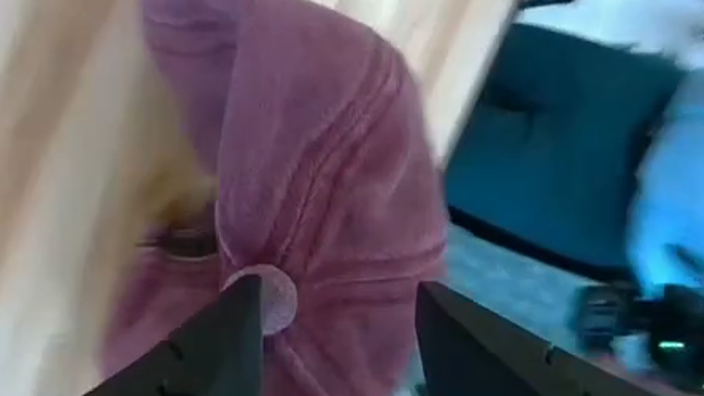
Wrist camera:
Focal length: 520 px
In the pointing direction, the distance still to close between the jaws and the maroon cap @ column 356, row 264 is 1 inch.
